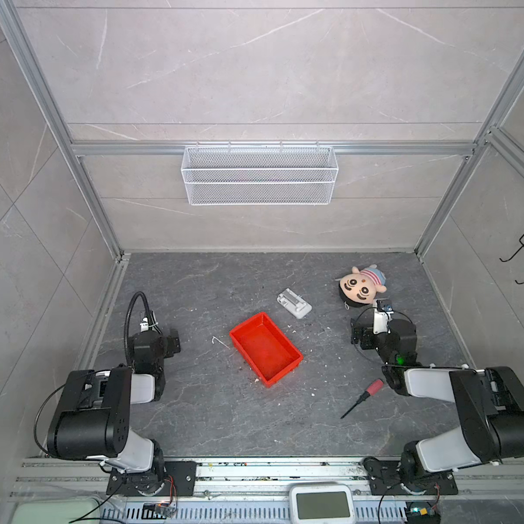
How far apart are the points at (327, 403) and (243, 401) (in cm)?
22.9
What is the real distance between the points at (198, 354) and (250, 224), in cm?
50.9
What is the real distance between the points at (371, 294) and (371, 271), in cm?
9.6
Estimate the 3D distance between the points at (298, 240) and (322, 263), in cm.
13.1
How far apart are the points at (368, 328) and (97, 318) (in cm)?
89.0
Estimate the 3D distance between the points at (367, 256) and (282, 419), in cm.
70.0
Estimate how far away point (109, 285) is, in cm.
119.3
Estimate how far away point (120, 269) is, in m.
1.211
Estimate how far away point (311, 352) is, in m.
0.966
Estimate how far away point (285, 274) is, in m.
1.170
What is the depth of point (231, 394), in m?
0.884
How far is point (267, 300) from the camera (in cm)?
108.5
